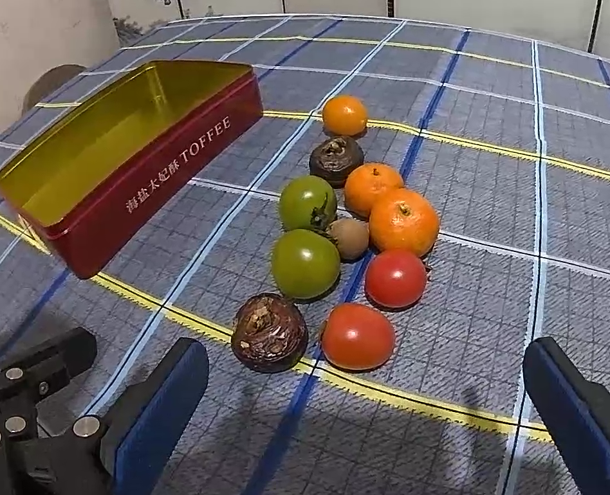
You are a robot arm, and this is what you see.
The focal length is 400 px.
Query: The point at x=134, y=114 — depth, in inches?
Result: 16.3 inches
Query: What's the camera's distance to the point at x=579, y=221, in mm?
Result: 223 millimetres
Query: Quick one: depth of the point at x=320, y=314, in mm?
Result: 211 millimetres
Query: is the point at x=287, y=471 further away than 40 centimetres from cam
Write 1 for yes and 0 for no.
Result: 0
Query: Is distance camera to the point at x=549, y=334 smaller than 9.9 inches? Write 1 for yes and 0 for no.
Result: 1
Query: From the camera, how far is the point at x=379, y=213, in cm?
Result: 21.4 centimetres
